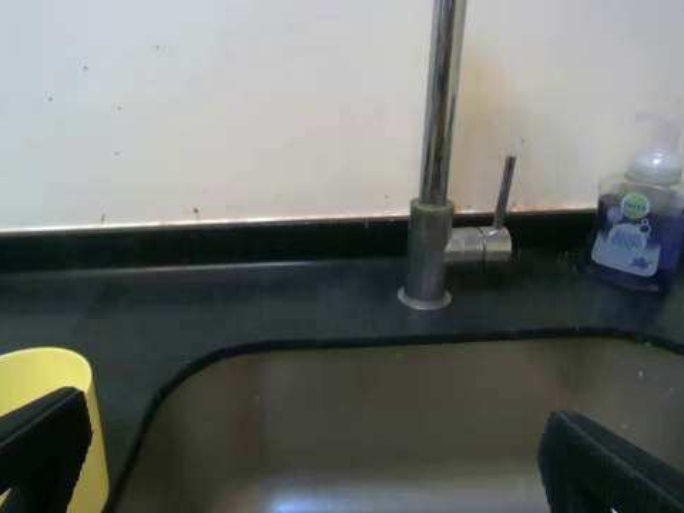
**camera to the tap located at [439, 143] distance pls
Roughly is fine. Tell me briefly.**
I'd say 36 centimeters.

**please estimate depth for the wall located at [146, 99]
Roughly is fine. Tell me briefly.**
Estimated at 42 centimeters.

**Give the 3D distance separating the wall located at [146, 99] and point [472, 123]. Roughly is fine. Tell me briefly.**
About 31 centimeters apart.

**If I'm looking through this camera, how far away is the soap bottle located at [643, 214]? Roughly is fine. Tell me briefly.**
41 centimeters or so.

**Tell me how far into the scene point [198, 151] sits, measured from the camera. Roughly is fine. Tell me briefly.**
Estimated at 45 centimeters.

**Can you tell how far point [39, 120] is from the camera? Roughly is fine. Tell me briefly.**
I'd say 42 centimeters.

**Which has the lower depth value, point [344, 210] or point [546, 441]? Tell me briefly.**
Point [546, 441], it seems.

